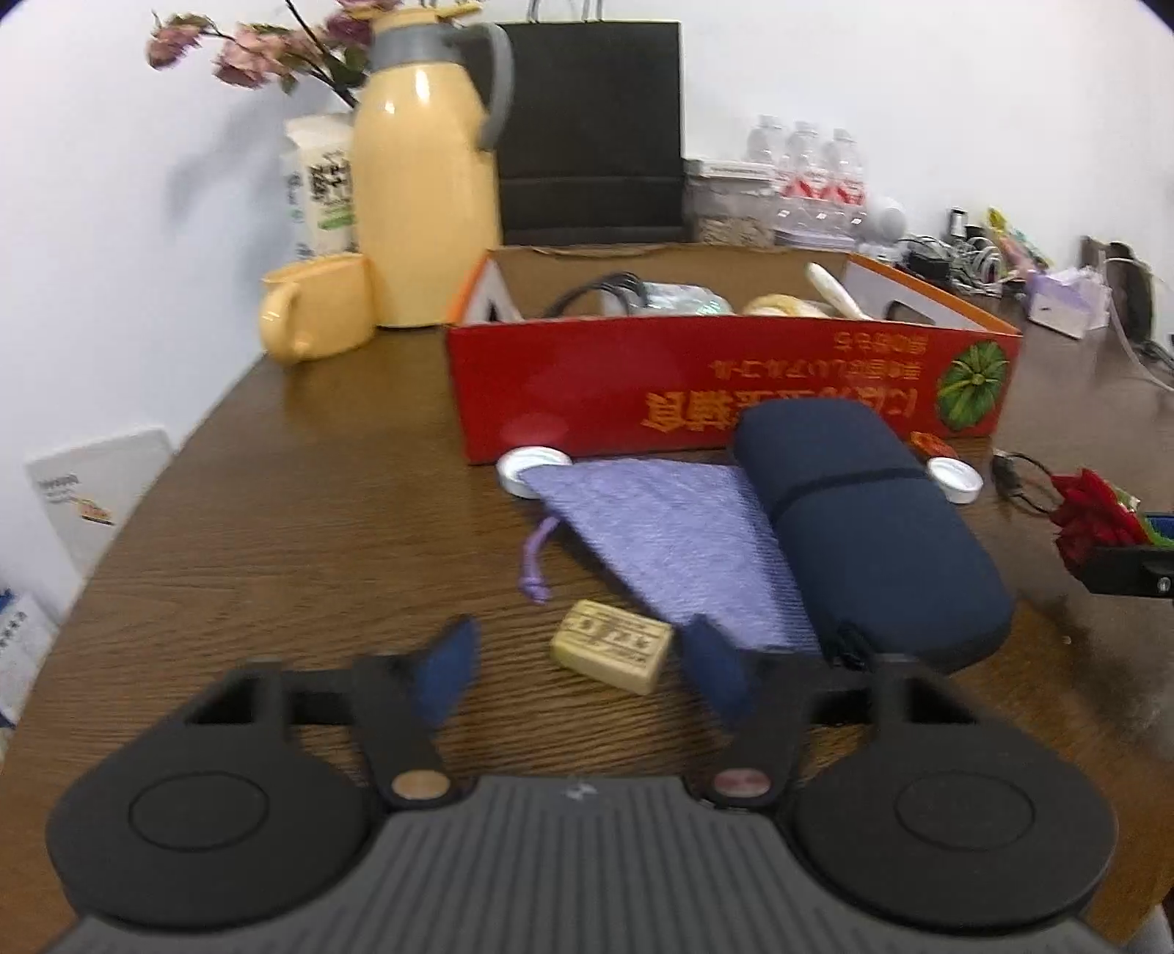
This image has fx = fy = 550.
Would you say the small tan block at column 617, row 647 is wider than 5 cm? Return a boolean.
false
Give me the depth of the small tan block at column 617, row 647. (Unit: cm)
The depth is 15.6 cm.
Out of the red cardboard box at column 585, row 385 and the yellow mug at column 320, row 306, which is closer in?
The red cardboard box, by the look of it.
